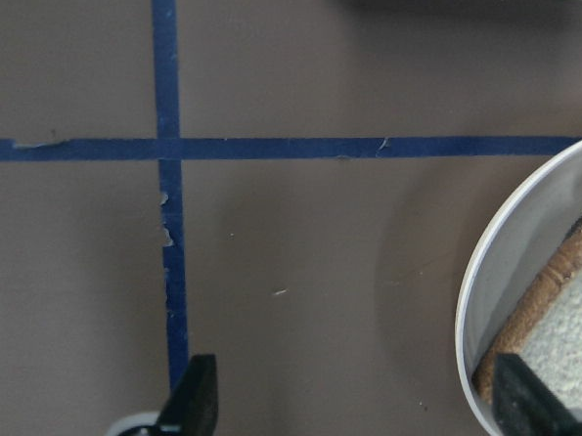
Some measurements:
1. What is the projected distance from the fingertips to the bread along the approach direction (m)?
0.07
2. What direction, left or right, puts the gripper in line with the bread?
right
